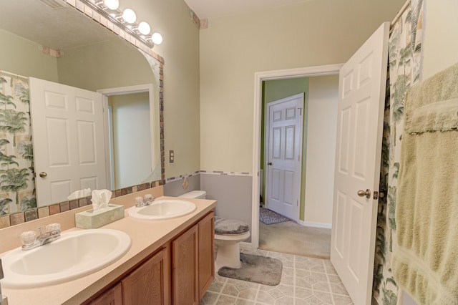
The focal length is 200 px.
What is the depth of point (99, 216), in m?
1.061
